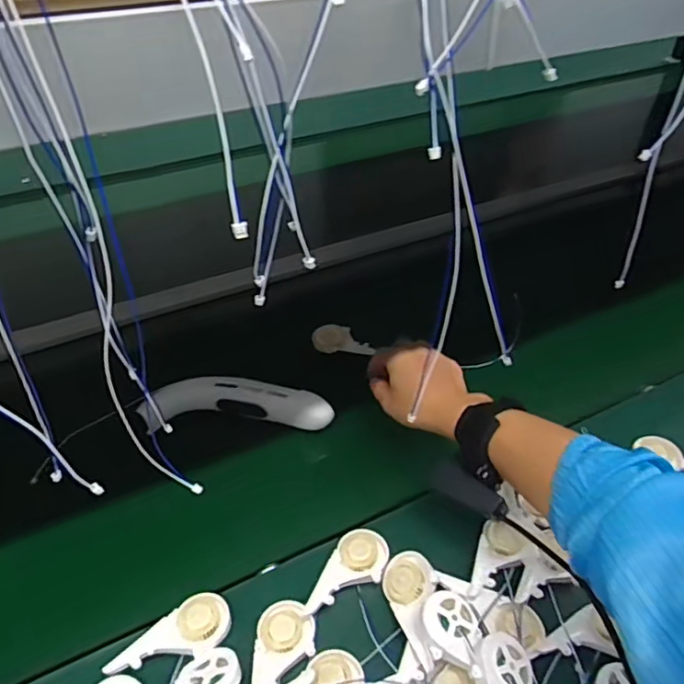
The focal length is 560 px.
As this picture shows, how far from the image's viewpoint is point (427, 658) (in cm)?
41.4

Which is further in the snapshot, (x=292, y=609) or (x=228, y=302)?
(x=228, y=302)

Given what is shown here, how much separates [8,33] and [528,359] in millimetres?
841

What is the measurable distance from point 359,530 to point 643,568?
24.6 cm

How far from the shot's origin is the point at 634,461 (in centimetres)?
37.3

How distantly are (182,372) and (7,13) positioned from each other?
1.881 ft

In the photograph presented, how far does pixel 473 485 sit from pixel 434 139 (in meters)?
0.31

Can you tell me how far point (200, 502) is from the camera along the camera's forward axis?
0.63 m

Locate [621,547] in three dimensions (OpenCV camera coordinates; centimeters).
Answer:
(16.4, 12.1, 32.9)

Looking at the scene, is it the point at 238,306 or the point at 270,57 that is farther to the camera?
the point at 238,306

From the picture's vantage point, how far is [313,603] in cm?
45.5

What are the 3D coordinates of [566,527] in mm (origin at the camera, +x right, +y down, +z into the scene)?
(153, 126, 379)

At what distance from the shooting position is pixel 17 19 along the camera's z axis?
17.7 centimetres

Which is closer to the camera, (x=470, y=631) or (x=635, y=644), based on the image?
(x=635, y=644)

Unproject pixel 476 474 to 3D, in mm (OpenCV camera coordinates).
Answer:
(114, 112, 472)

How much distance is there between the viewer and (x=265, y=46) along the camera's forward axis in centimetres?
20.3

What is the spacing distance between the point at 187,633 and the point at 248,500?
203 millimetres

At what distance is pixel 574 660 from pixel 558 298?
0.53 m

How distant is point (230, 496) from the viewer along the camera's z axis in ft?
2.09

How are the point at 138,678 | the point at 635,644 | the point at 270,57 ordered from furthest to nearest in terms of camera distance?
the point at 138,678, the point at 635,644, the point at 270,57

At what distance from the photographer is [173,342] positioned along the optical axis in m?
0.71

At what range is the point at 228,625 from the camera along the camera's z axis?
0.45 metres

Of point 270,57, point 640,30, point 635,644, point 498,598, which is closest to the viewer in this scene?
point 270,57
